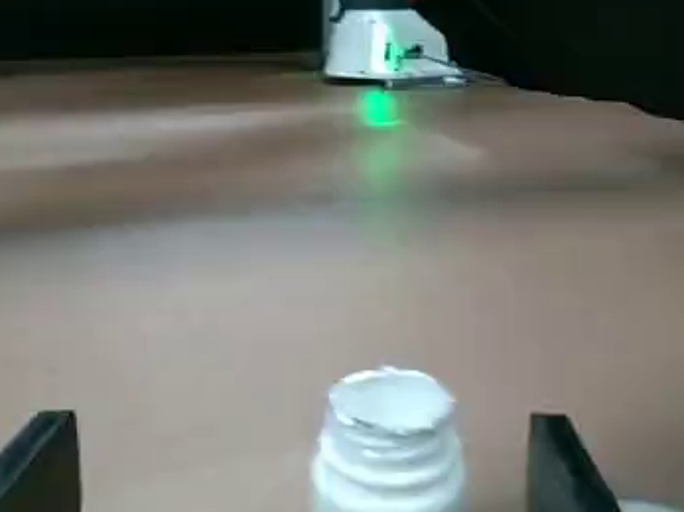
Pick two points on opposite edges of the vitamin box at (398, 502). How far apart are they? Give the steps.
Actual size ~ 3.2 cm
Edges: (314, 502), (464, 502)
Size in the image = 464 - 314 = 150 px
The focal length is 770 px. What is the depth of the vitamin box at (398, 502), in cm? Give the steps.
Distance = focal length * actual size / size in the image = 770 * 3.2 / 150 = 16.4 cm
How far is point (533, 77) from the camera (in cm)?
114.9
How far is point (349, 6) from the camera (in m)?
1.178
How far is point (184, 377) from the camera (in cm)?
28.4
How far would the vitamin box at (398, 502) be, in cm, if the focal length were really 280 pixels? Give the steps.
Distance = focal length * actual size / size in the image = 280 * 3.2 / 150 = 6.0 cm
